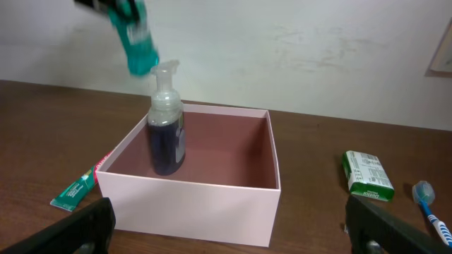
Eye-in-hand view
Operator: distance gripper fingertips→the blue-and-white toothbrush? Reply in plain English.
Robot: It measures 0.385 m.
